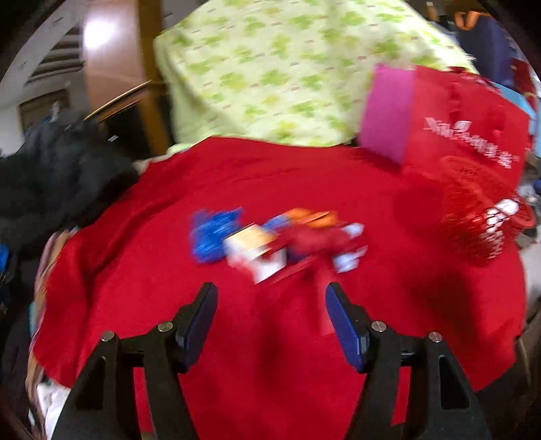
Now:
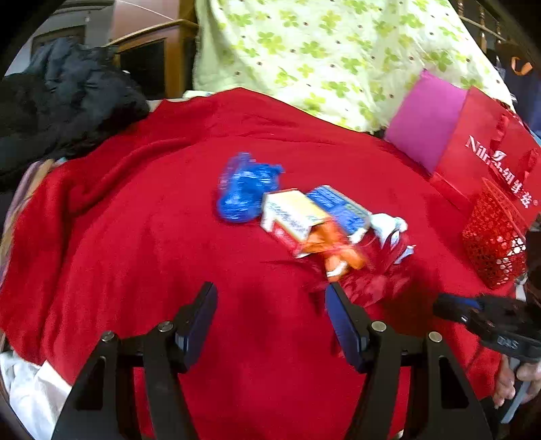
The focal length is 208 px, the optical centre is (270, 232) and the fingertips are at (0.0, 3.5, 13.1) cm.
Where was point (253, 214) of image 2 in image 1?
[219, 254]
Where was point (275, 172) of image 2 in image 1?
[231, 217]
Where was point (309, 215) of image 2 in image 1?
[259, 246]
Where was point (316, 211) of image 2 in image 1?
[265, 241]
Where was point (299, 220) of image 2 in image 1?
[248, 253]
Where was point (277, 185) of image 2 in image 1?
[234, 227]
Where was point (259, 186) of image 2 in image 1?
[219, 232]
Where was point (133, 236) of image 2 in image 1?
[137, 284]
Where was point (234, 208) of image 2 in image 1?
[204, 253]
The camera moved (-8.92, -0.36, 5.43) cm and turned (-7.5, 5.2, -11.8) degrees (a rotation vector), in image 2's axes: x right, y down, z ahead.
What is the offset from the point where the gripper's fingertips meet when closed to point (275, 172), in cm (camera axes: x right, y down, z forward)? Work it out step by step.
In image 1: (231, 217)
Lens distortion: small
Corrected for the turn = (231, 217) rotated by (7.5, -5.2, 11.8) degrees = (217, 179)
Parallax in x = 217 - 275 = -58 px
Pixels from centre = 217 - 270 = -53 px
Depth = (focal length · move right - pixels from centre · move ahead) / parallax = (208 · (-8.92) - (-53) · 5.43) / (-58) = (-1855.36 - (-287.79)) / (-58) = -1567.57 / (-58) = 27.0 cm
Right of the camera ≈ 0.7 cm
Down from the camera ≈ -8.0 cm
From the fingertips = (right, down, depth) - fingertips = (0.7, -8.0, 27.0) - (0.0, 3.5, 13.1) = (0.7, -11.5, 13.9) cm
Between the fingers? no
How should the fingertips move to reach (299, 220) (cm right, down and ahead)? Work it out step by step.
In image 1: (248, 253)
Lens distortion: small
Corrected for the turn = (248, 253) rotated by (7.5, -5.2, 11.8) degrees = (228, 219)
Parallax in x = 228 - 299 = -71 px
Pixels from centre = 228 - 270 = -42 px
Depth = (focal length · move right - pixels from centre · move ahead) / parallax = (208 · (-8.92) - (-42) · 5.43) / (-71) = (-1855.36 - (-228.06)) / (-71) = -1627.3 / (-71) = 22.9 cm
Right of the camera = (x - centre x) · depth / focal length = (299 - 270) · 22.9 / 208 = 3.2 cm
Down from the camera = (y - centre y) · depth / focal length = (220 - 232) · 22.9 / 208 = -1.3 cm
From the fingertips = (right, down, depth) - fingertips = (3.2, -1.3, 22.9) - (0.0, 3.5, 13.1) = (3.2, -4.8, 9.8) cm
Between the fingers? no
